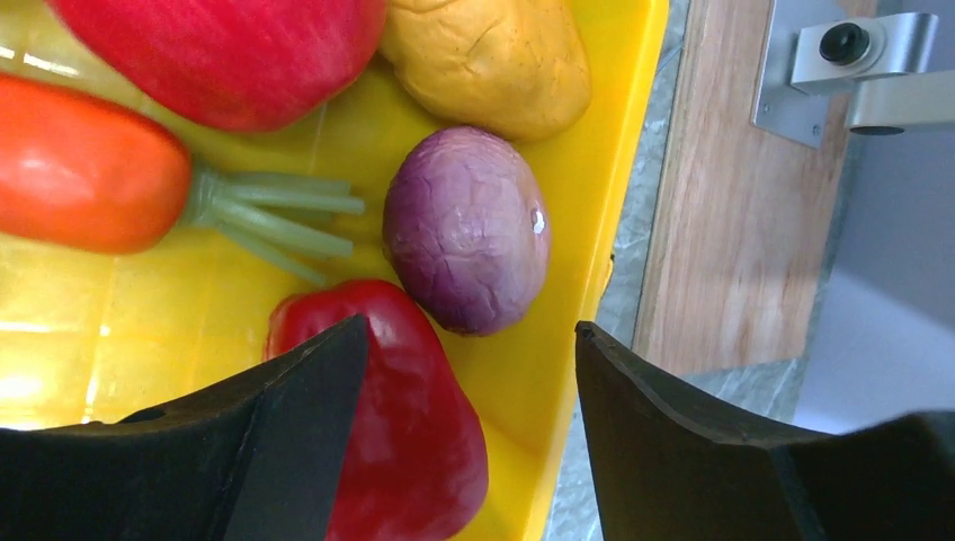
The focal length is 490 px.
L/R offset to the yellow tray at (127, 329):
11.2 cm to the left
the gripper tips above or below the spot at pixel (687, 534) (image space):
above
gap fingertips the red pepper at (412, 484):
5.0 cm
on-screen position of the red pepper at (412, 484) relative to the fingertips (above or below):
below
